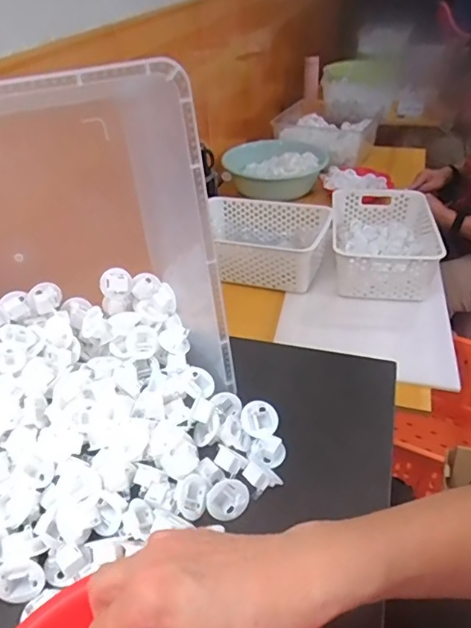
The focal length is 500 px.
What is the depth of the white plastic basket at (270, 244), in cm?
112.7
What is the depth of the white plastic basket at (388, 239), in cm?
111.0
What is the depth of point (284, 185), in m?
1.438
